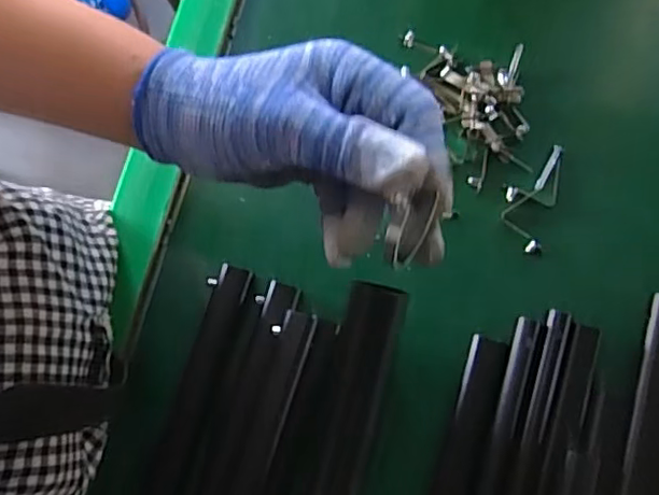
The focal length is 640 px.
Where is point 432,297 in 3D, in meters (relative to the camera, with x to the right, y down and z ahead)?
(0.072, 0.035, 0.446)

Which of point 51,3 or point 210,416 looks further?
point 210,416

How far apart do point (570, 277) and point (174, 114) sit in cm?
29.6

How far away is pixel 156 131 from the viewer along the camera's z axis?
283mm

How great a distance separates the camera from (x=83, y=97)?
302mm

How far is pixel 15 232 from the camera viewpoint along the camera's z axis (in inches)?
13.78

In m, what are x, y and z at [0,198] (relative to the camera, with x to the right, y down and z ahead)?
(-0.183, -0.027, 0.355)

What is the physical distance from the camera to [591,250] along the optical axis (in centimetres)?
44.1

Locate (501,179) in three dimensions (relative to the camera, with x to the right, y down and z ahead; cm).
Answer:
(12.2, -4.9, 45.6)

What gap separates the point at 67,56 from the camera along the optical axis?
0.290 metres

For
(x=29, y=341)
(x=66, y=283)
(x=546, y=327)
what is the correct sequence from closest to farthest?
1. (x=29, y=341)
2. (x=66, y=283)
3. (x=546, y=327)

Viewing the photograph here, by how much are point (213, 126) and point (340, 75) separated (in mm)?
57

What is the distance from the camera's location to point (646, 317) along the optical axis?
1.393ft

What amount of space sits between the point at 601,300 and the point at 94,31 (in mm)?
351

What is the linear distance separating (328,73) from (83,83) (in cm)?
11.7

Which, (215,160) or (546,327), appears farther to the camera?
(546,327)

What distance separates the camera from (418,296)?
1.470 feet

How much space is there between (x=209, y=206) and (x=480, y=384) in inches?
12.95

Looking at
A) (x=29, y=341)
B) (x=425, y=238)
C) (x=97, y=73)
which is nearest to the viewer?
(x=425, y=238)

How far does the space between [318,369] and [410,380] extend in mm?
66

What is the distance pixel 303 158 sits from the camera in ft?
0.852

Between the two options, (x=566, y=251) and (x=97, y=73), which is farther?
(x=566, y=251)

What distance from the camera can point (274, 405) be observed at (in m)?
0.419
